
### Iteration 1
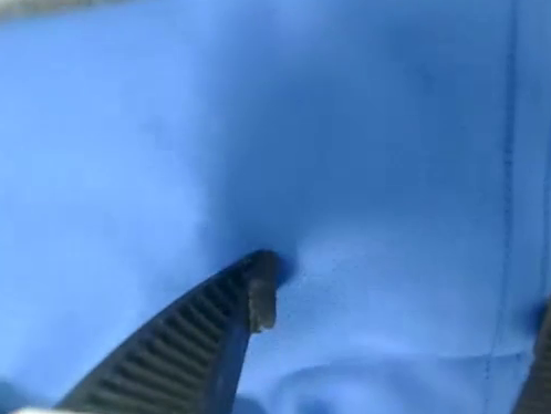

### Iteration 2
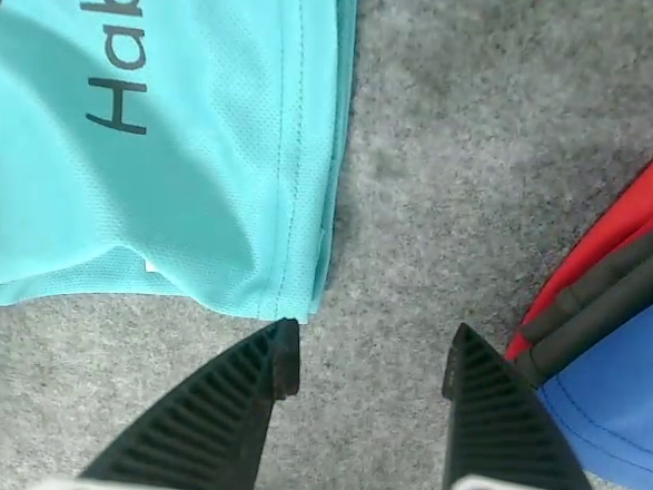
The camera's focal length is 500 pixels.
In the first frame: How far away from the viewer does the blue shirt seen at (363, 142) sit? ~0.107 m
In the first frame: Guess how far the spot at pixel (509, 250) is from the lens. ~0.114 m
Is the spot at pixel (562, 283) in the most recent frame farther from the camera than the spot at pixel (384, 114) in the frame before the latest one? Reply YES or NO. YES
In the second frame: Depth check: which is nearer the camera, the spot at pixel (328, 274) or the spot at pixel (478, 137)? The spot at pixel (478, 137)
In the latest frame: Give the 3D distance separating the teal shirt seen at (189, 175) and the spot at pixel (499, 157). ~0.109 m
